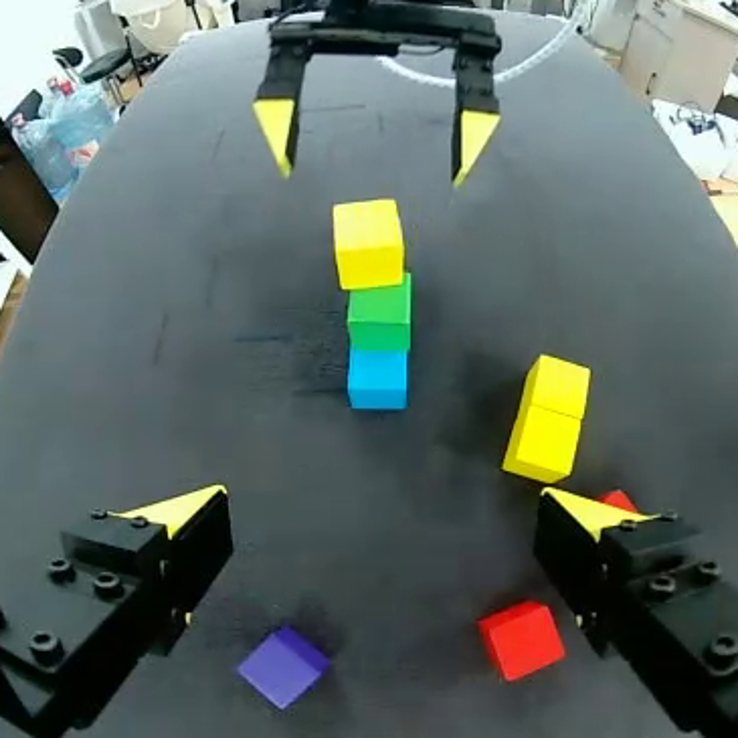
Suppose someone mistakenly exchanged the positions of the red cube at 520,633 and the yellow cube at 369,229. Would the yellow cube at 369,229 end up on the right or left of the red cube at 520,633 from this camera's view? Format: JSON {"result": "right"}
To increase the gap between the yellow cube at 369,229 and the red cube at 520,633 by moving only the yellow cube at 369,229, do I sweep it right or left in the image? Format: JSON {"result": "left"}
